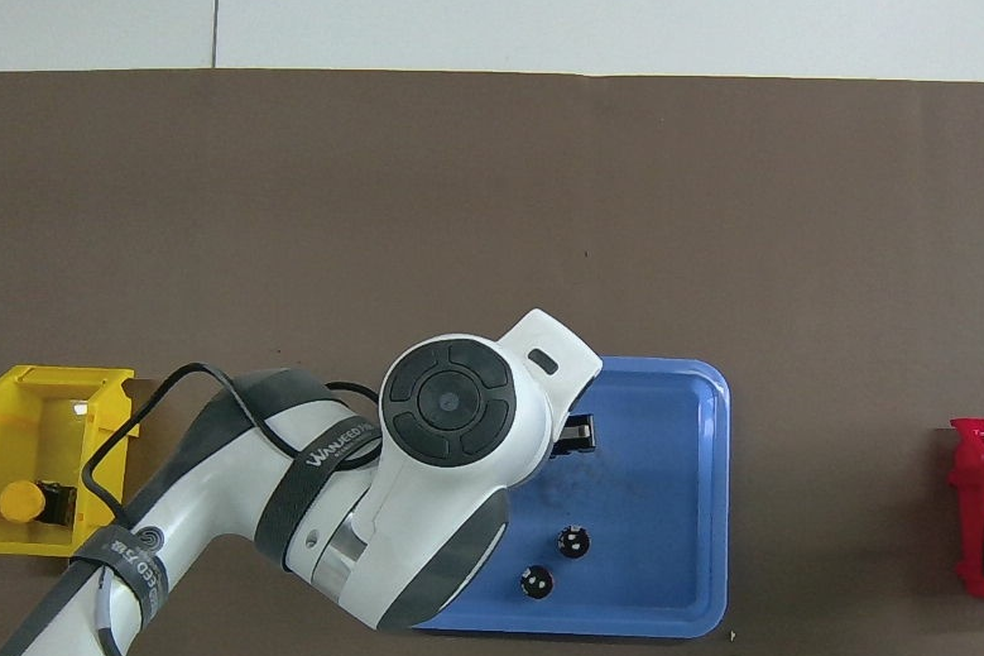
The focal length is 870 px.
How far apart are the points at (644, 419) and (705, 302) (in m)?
0.14
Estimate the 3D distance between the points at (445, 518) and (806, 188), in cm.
60.0
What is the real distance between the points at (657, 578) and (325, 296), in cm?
43.7
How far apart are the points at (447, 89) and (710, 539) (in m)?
0.53
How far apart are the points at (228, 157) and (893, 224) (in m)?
0.68
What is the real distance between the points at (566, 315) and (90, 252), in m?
0.49
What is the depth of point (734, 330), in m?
0.88
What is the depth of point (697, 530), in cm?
83.8
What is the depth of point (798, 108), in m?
0.89
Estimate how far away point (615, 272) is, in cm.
87.8
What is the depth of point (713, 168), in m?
0.89
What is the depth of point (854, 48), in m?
0.91
